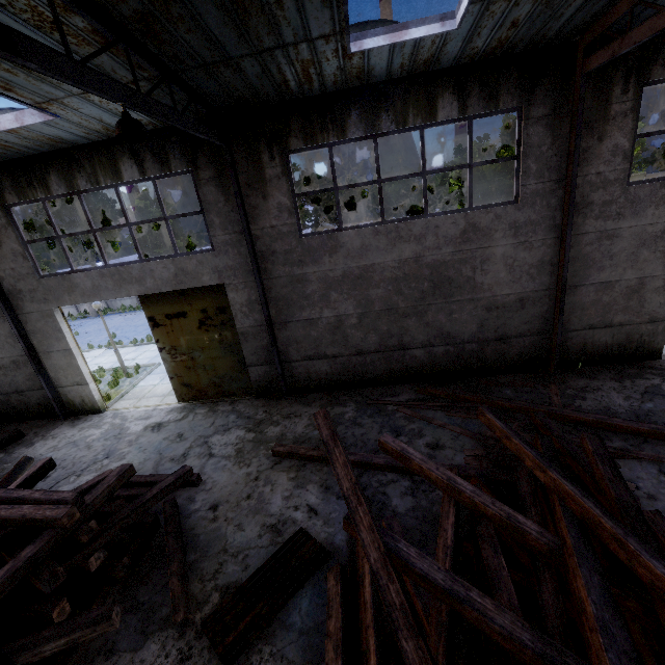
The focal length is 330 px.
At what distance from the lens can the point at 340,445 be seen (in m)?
5.06

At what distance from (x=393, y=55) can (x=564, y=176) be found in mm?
4883

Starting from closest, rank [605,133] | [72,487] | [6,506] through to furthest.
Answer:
[6,506] → [605,133] → [72,487]

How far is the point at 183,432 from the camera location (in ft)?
32.0

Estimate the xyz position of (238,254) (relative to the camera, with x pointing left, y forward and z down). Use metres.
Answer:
(2.60, 9.20, -2.17)

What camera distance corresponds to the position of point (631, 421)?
7.13 m

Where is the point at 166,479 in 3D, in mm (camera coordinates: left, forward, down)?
(3316, 6652, 2942)

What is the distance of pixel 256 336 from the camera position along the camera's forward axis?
1009cm

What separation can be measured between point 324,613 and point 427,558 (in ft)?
6.69

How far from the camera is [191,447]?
356 inches

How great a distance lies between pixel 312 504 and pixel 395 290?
5719 millimetres

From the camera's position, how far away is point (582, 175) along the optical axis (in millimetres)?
7906

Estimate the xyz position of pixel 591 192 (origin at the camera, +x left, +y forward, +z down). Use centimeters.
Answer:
(-626, 802, -337)

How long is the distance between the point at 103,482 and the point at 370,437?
5522mm

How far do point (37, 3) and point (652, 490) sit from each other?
11.6 m

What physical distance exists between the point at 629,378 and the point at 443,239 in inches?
244

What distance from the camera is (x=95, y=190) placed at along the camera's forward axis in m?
8.91

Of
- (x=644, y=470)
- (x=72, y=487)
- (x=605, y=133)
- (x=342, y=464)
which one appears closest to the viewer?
(x=342, y=464)

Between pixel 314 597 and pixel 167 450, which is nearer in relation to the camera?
pixel 314 597

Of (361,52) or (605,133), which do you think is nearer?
(361,52)

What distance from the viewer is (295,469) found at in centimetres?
768

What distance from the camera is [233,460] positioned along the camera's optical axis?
27.2ft

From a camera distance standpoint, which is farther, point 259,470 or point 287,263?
point 287,263
